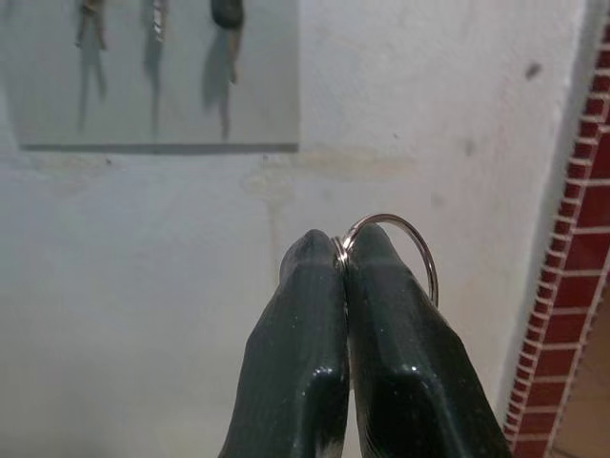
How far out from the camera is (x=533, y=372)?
0.493m

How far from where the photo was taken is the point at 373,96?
392mm

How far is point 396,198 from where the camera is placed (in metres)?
0.433

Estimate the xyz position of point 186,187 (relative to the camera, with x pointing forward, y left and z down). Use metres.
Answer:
(0.433, 0.131, -0.044)

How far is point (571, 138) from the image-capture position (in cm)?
40.7

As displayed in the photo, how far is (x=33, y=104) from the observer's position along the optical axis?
40.1cm

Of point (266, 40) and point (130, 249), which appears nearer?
point (266, 40)

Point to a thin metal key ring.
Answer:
[405,229]

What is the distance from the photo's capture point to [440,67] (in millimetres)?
382

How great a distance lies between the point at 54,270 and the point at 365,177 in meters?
0.397

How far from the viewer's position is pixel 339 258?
3.42 inches

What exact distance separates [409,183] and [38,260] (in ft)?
1.491

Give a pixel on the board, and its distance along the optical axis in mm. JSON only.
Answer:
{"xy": [153, 77], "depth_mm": 383}

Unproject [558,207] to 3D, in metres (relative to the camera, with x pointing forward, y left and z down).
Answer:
(0.434, -0.286, -0.022)

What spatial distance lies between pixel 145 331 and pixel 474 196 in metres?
0.443

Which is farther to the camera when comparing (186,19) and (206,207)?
(206,207)

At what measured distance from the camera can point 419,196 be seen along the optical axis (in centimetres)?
43.3

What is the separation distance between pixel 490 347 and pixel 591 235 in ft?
0.616

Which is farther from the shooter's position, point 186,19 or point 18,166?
point 18,166
